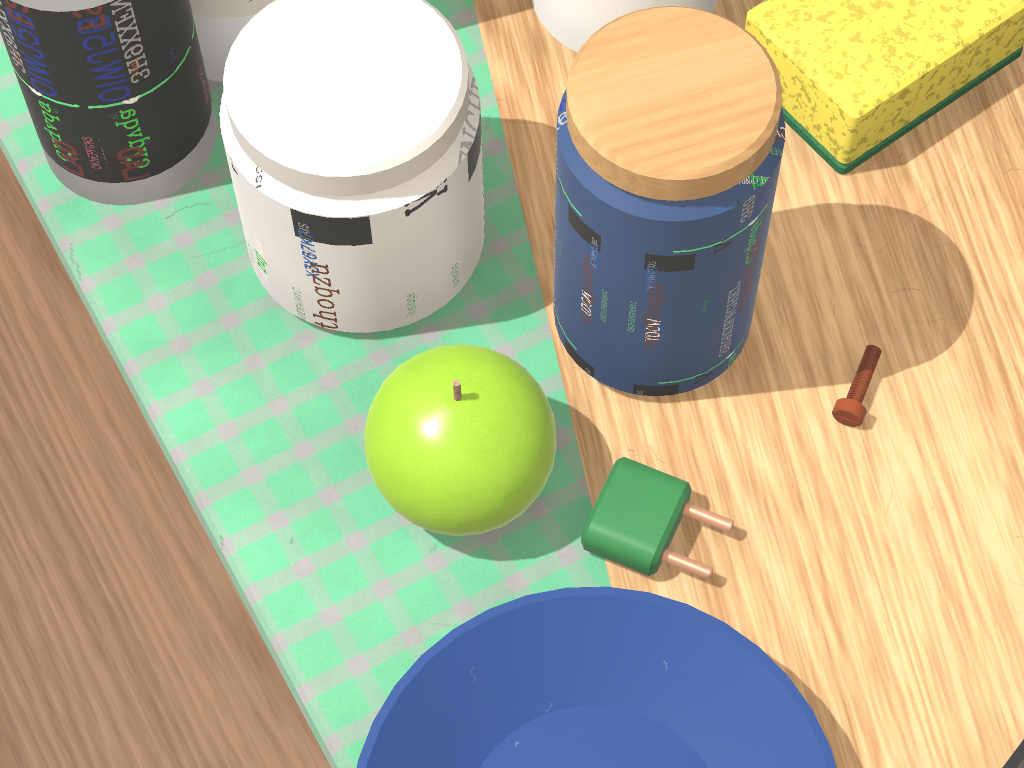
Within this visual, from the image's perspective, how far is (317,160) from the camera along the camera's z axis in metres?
0.657

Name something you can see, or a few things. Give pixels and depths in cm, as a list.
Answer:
- jar (355, 159): 65.7 cm
- bolt (852, 404): 71.4 cm

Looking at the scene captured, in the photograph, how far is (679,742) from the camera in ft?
2.176

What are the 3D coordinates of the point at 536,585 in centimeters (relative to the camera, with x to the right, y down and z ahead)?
(0.8, 6.8, 69.5)

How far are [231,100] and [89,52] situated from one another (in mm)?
58

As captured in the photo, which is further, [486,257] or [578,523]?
[486,257]

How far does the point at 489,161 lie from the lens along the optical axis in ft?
2.555

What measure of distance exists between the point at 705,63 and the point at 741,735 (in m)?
0.214

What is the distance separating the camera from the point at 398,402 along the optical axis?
66.7 cm

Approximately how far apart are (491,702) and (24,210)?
0.932 meters

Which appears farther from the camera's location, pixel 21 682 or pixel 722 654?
pixel 21 682

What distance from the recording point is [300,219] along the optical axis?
676 mm

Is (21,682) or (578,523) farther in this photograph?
(21,682)

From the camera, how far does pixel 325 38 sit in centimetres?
68.0

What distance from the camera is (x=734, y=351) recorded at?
2.364 ft

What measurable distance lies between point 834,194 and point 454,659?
239mm

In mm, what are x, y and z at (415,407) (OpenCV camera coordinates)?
(-31, 8, 663)

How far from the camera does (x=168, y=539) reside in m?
1.369
